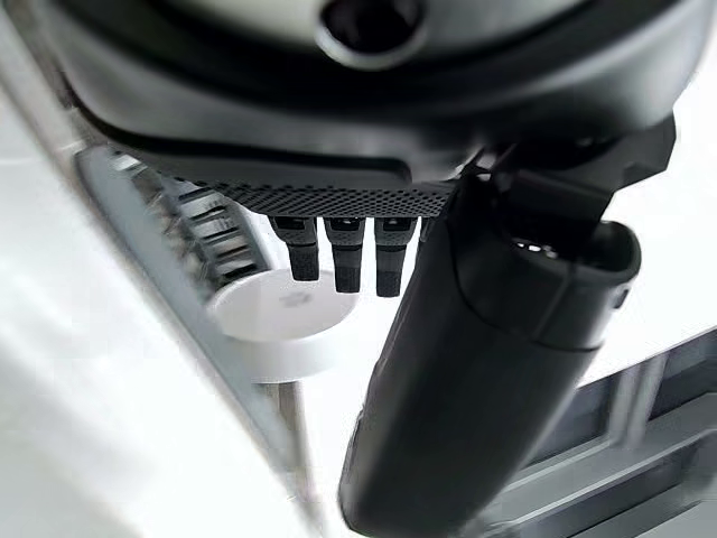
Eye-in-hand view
1. Looking at this photo, what's the depth of the point at (474, 84), in inches?
1.8 inches.
2. Along the viewing direction, how far away is the point at (56, 454), in inches?
3.4 inches.
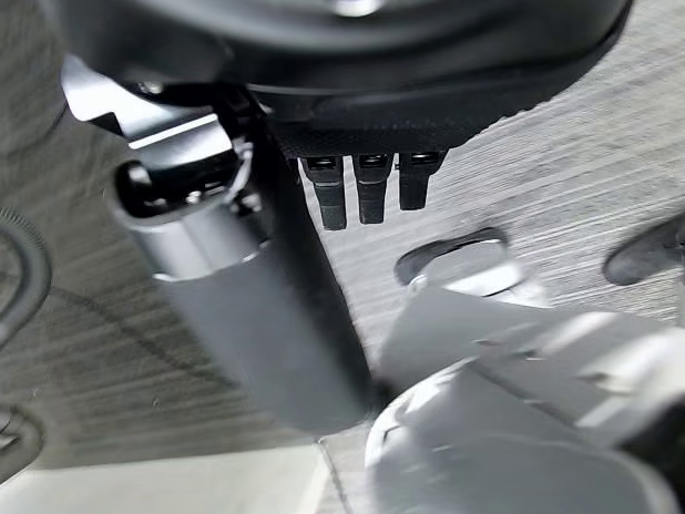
3. Looking at this photo, what's the depth of the point at (595, 247), in inches?
21.6 inches.
4. Along the viewing direction, how far away is the point at (590, 388), in inches?
4.3 inches.
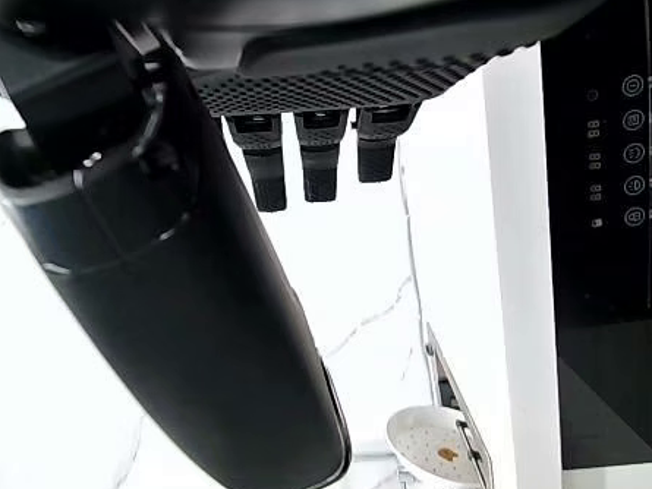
5. Looking at this photo, what's the depth of the point at (135, 182), in inches?
2.0 inches.
6. Along the viewing direction, how far away is the point at (406, 363), in inches?
31.6 inches.
